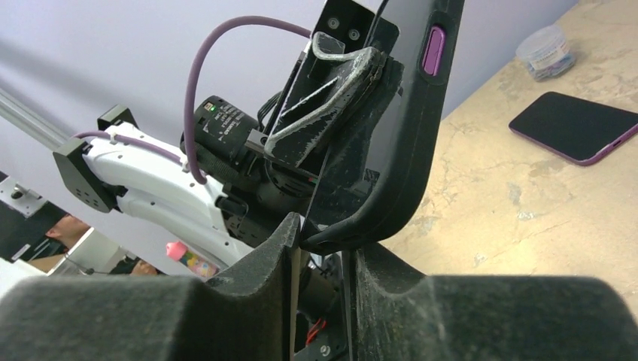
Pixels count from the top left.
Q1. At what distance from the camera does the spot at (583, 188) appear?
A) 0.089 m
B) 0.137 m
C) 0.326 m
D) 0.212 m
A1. C

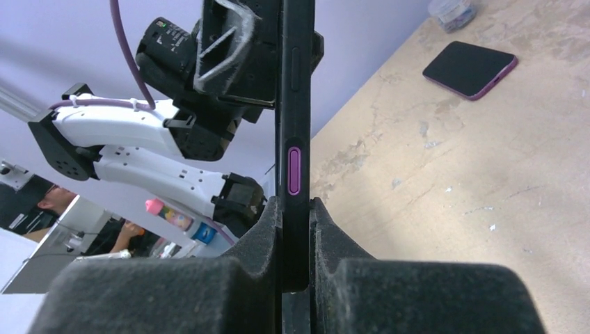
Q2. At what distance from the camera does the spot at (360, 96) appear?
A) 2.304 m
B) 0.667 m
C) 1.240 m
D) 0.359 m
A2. B

